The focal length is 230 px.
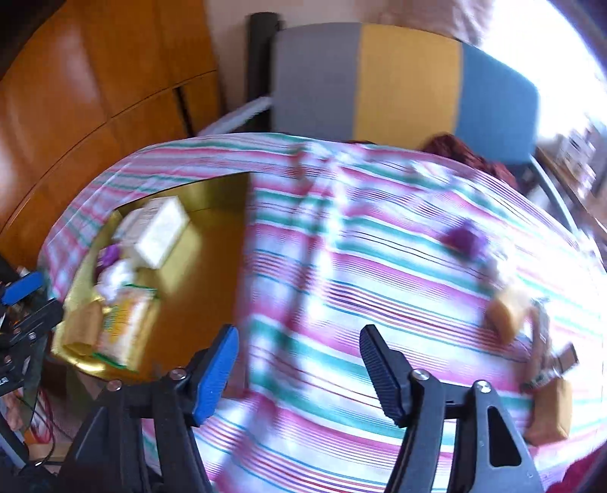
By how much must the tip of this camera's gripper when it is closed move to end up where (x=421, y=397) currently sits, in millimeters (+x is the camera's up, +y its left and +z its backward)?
(-5, -37, 73)

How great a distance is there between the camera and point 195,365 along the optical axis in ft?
0.252

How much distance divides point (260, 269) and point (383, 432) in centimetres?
20.6

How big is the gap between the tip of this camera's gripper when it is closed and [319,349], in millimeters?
79

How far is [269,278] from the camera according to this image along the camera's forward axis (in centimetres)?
24.8

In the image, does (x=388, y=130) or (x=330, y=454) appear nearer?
(x=330, y=454)

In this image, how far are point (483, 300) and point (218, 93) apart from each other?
154.0 centimetres

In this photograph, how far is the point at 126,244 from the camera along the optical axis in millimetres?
240

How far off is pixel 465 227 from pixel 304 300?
9.06 inches

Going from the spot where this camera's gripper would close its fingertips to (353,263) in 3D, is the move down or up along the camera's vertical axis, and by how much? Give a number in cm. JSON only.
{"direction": "up", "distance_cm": 3.8}

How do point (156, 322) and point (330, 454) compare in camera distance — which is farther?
point (156, 322)

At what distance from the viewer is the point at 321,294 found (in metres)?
0.230

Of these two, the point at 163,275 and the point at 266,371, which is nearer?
the point at 266,371

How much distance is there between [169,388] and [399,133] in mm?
937

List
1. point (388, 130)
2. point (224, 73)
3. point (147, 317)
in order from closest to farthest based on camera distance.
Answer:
point (147, 317) < point (388, 130) < point (224, 73)

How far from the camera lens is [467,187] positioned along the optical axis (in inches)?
11.74

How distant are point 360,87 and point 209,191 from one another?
0.732 m

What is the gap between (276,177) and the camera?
0.367m

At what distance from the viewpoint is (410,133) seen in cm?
69.2

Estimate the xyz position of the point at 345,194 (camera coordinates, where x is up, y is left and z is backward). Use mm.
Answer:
(102, -68, -328)

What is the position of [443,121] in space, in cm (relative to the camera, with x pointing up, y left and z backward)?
(51.2, -51.7, -59.6)

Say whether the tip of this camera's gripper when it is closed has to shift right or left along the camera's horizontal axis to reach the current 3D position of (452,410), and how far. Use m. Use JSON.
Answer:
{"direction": "right", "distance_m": 0.051}

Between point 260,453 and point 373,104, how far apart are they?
966 mm

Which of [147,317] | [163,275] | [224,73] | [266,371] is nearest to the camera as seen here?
[266,371]

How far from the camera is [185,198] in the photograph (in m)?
0.313

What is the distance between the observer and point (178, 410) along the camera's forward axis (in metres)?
0.053

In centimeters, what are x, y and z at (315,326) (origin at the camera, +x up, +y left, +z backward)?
(-5.7, -1.5, -20.9)
